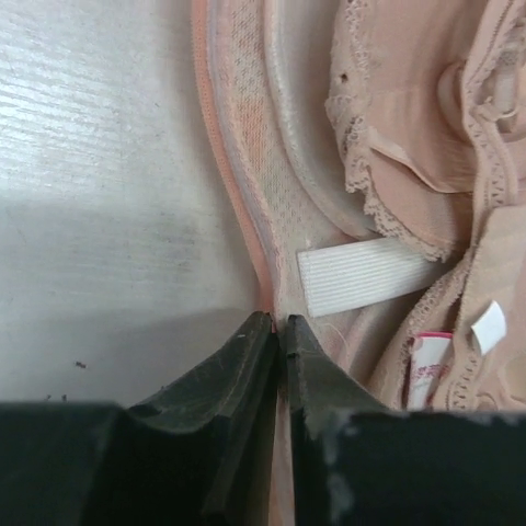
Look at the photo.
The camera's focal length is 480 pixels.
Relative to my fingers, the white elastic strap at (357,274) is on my right.
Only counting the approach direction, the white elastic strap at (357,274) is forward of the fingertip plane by 0.024 m.
